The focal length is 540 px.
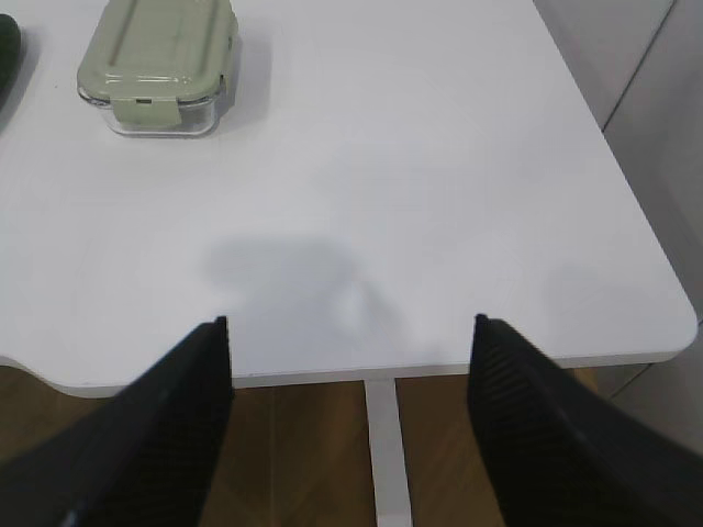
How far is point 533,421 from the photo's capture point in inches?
3.42

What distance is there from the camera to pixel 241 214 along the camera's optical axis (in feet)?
1.258

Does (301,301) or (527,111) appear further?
(527,111)

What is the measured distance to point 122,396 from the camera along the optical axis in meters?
0.087

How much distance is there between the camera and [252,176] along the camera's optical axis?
1.331 ft

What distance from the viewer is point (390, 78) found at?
1.606 ft

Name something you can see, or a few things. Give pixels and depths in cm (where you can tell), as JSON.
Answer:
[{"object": "lunch box", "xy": [160, 67], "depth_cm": 38.0}, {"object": "white table leg", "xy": [387, 450]}]

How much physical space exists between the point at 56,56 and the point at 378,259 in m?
0.338

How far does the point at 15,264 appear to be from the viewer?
345 mm

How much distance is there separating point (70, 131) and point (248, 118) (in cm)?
13.5

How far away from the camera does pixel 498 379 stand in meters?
0.103

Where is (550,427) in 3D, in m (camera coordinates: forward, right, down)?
(0.080, 0.029, 0.027)

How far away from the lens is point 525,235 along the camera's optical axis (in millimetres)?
393

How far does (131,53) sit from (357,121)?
17.7 centimetres

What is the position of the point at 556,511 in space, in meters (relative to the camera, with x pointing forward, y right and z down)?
(0.078, 0.029, 0.038)

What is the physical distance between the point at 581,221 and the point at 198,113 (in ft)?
0.982

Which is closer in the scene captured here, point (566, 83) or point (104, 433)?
point (104, 433)
